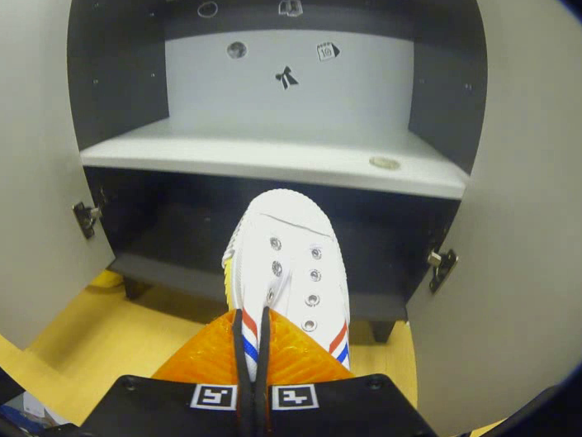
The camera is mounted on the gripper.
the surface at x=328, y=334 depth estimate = 13.8 cm
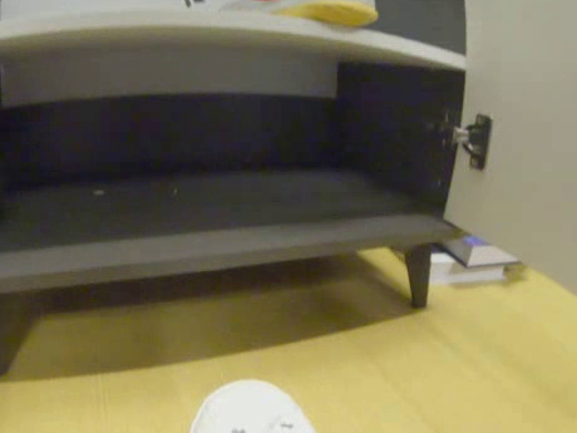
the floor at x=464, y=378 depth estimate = 30.5 cm
